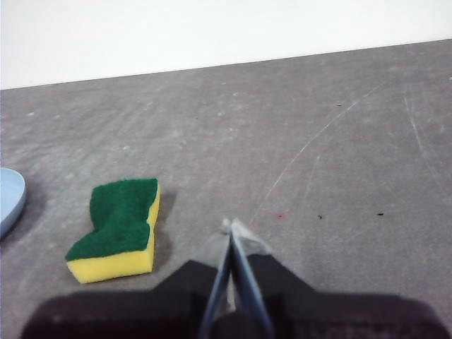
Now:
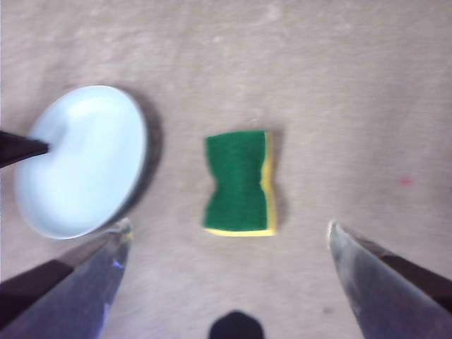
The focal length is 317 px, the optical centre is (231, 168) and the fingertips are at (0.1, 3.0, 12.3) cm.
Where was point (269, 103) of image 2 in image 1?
[164, 178]
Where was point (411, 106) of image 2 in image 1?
[279, 172]
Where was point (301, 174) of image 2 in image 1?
[188, 222]
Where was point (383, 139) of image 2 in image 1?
[261, 192]
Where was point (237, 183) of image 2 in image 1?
[120, 213]
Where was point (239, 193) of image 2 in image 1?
[120, 221]
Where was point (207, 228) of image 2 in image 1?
[71, 259]
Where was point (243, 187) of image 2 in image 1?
[126, 217]
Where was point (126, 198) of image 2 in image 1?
out of view
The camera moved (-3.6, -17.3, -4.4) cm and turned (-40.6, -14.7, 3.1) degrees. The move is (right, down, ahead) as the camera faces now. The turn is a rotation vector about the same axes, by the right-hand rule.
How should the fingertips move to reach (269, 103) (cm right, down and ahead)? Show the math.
Match in image 1: (164, 178)
Lens distortion: small
Corrected for the turn = (164, 178) rotated by (40.6, 14.7, -3.1) degrees = (237, -82)
Disparity in y = -82 − 103 = -185 px
Pixels from centre = -82 − 168 = -250 px
Depth = (focal length × move down − pixels from centre × move ahead) / disparity = (317 × (-17.3) − (-250) × (-4.4)) / (-185) = (-5484.1 − 1100) / (-185) = -6584.1 / (-185) = 35.6 cm
Right of the camera = (x − centre x) × depth / focal length = (269 − 231) × 35.6 / 317 = 4.3 cm
Down from the camera = (y − centre y) × depth / focal length = (103 − 168) × 35.6 / 317 = -7.3 cm
Offset = (right, down, depth) − fingertips = (4.3, -7.3, 35.6) − (0.1, 3.0, 12.3) = (4.2, -10.3, 23.3) cm
Is that point where the fingertips would close? no
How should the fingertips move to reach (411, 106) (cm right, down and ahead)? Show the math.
Match in image 1: (279, 172)
Lens distortion: small
Corrected for the turn = (279, 172) rotated by (40.6, 14.7, -3.1) degrees = (395, -120)
Disparity in y = -120 − 106 = -226 px
Pixels from centre = -120 − 168 = -288 px
Depth = (focal length × move down − pixels from centre × move ahead) / disparity = (317 × (-17.3) − (-288) × (-4.4)) / (-226) = (-5484.1 − 1267.2) / (-226) = -6751.3 / (-226) = 29.9 cm
Right of the camera ≈ 16.8 cm
Down from the camera ≈ -5.8 cm
Offset = (right, down, depth) − fingertips = (16.8, -5.8, 29.9) − (0.1, 3.0, 12.3) = (16.7, -8.8, 17.6) cm
Is that point where the fingertips would close? no
